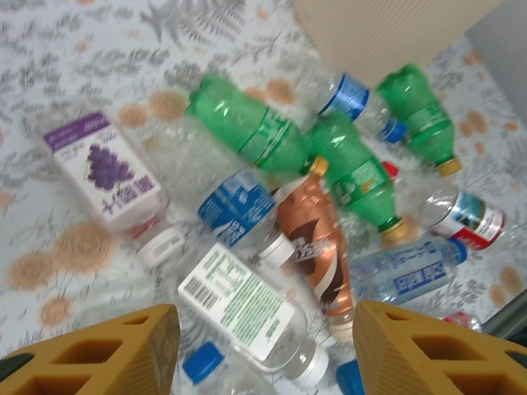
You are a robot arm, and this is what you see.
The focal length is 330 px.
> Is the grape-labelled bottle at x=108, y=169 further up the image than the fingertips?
yes
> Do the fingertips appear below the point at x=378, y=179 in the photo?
yes
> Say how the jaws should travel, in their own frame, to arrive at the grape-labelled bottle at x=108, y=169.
left 132 mm / down 23 mm / forward 186 mm
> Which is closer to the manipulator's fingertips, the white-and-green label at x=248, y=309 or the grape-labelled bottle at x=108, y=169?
the white-and-green label
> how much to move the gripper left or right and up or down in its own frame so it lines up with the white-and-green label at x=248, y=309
left 13 mm / down 130 mm
